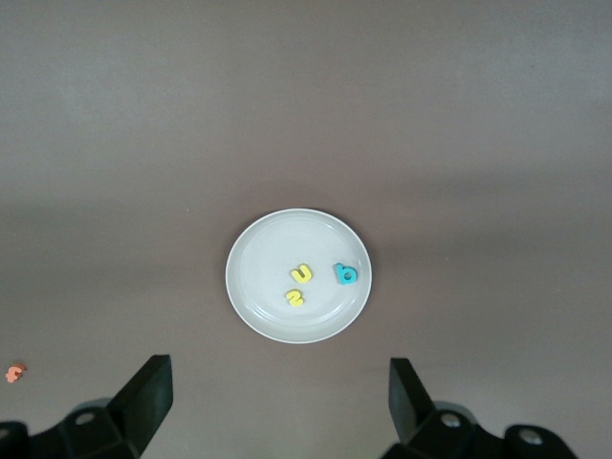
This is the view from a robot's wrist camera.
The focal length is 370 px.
What's the z-distance of the spot at (576,25) from the camera? Tell me briefly.
=> The range from the camera to the spot at (576,25) is 0.442m.
Is the spot at (155,129) set back farther from the camera than the spot at (30,337)? Yes or no?
=> no
Please report the distance between the lens and the spot at (555,154). Tell me briefly.
=> Relative to the camera, the spot at (555,154) sits at a depth of 0.484m.
Distance of the spot at (374,234) from the lens? Tell me briefly.
=> In this image, the depth of the spot at (374,234) is roughly 0.512m.
Check whether the distance from the camera to the spot at (546,192) exceeds 0.3m. Yes or no?
=> yes
The spot at (552,205) — depth? Tell me briefly.
=> The range from the camera to the spot at (552,205) is 0.503m.
